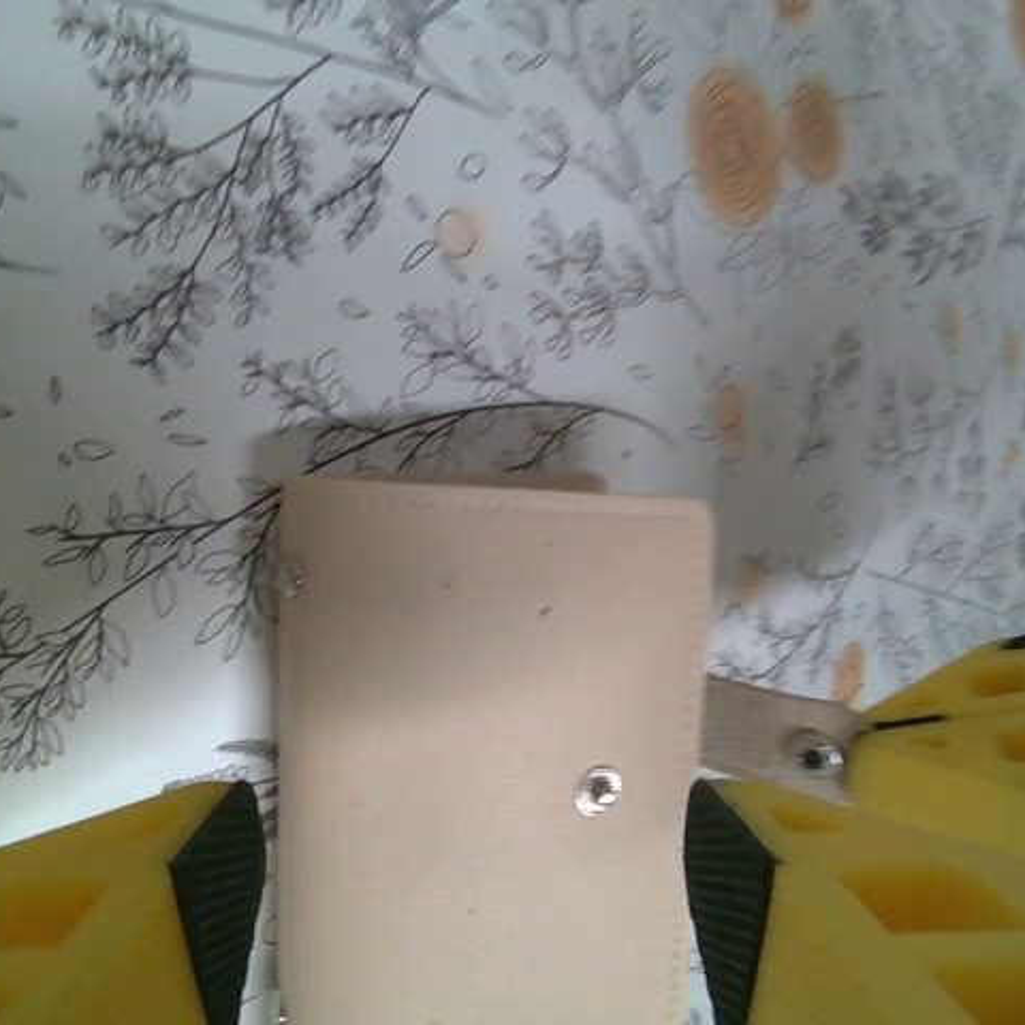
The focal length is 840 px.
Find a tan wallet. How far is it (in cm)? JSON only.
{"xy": [496, 645], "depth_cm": 13.4}
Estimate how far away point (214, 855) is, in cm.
7.8
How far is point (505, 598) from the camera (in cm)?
13.4
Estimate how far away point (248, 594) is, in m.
0.136
